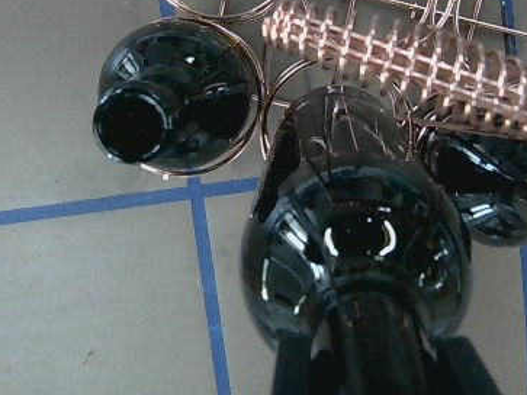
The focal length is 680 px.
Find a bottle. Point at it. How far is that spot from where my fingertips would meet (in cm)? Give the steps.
Where the fingertips would meet: pixel (374, 372), depth ≈ 16.0 cm
Bottle: pixel (179, 89), depth ≈ 24.7 cm
Forward = object depth − fingertip depth = 24.7 − 16.0 = 8.7 cm
Right of the fingertips ≈ -6.5 cm
Down from the fingertips ≈ -7.2 cm
Distance = √(forward² + right² + down²) = √(8.7² + (-6.5)² + (-7.2)²) = 13.0 cm
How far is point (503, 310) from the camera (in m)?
0.511
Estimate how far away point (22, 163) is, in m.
0.471
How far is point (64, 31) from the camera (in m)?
0.462
